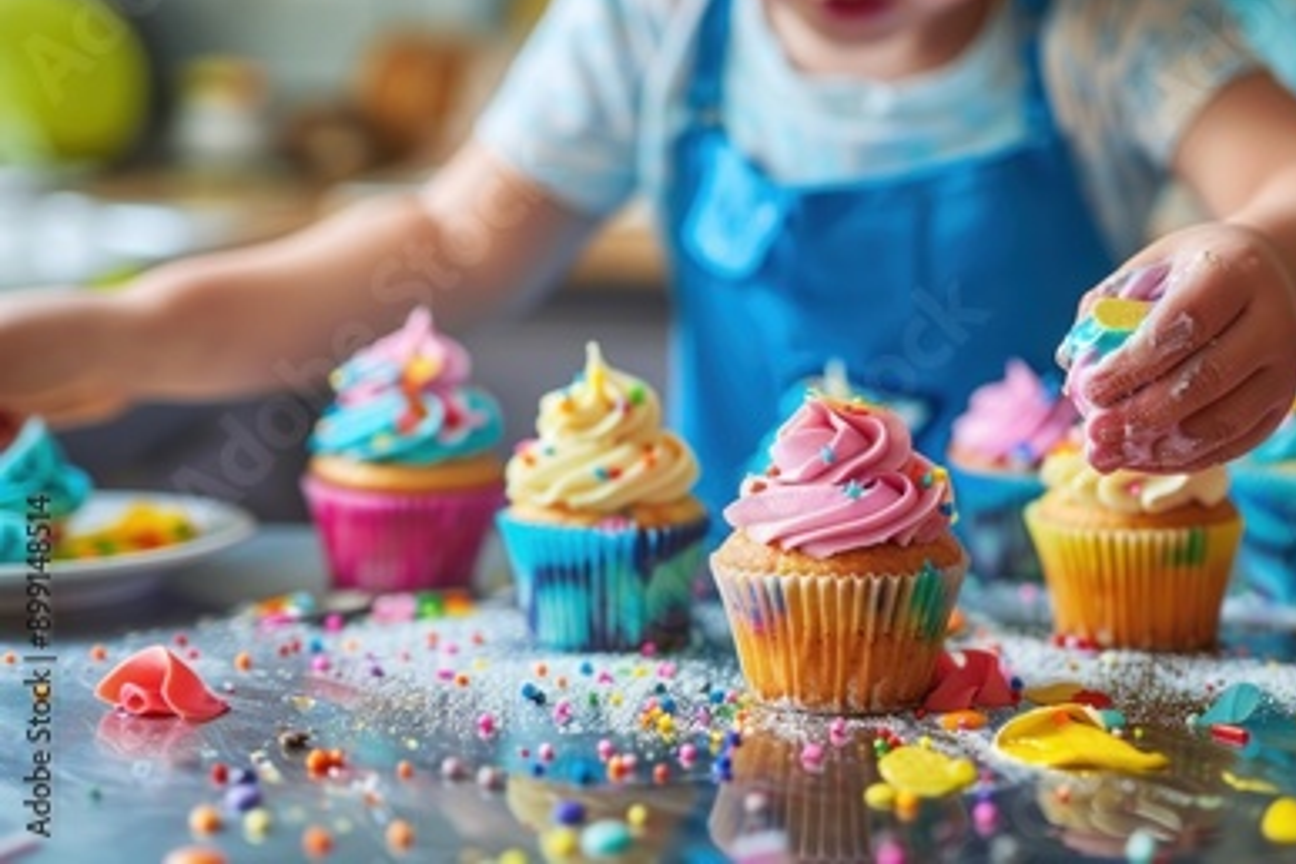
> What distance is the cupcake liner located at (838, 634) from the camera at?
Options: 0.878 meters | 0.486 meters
0.878 meters
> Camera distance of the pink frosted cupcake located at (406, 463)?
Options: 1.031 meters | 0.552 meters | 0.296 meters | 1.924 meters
1.031 meters
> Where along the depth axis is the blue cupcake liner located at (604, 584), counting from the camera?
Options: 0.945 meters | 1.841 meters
0.945 meters
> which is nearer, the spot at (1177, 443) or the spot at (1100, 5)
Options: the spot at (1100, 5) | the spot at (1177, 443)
the spot at (1177, 443)
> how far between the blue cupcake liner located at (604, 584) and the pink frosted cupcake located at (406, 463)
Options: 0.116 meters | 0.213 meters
0.116 meters
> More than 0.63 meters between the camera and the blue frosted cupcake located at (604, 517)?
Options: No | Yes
Yes
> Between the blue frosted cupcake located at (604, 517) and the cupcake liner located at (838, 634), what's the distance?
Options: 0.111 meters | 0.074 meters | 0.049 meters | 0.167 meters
0.111 meters
